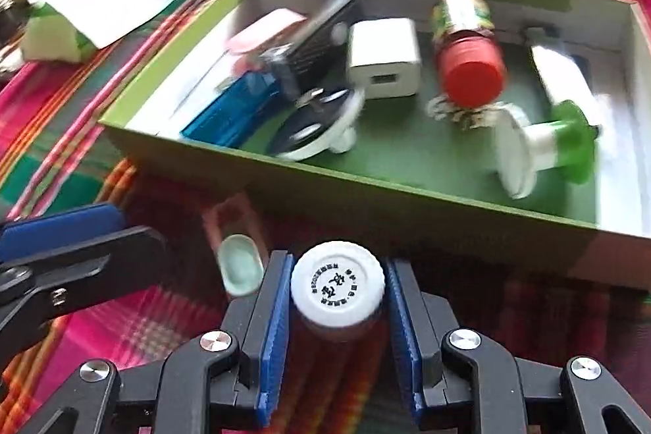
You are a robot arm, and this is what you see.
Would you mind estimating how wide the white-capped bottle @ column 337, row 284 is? 1.1 in
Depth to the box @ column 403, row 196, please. 4.6 in
